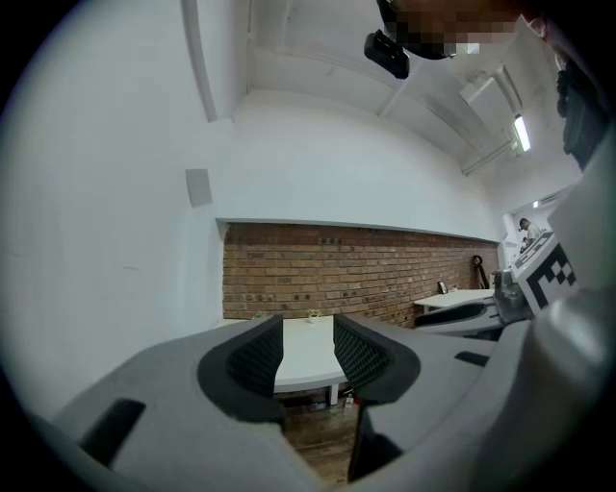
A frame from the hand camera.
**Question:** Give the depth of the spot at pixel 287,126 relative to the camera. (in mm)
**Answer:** It's about 1092 mm away.

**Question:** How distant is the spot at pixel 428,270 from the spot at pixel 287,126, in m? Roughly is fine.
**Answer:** The distance is about 2.01 m.

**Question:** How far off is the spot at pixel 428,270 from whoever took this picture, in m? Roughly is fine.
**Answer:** Somewhere near 1.28 m.

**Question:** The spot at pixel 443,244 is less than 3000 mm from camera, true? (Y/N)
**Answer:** Y.

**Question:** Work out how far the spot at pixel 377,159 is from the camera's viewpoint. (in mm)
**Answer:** 1230 mm or so.

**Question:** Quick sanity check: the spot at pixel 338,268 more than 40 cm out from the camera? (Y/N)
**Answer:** Y.

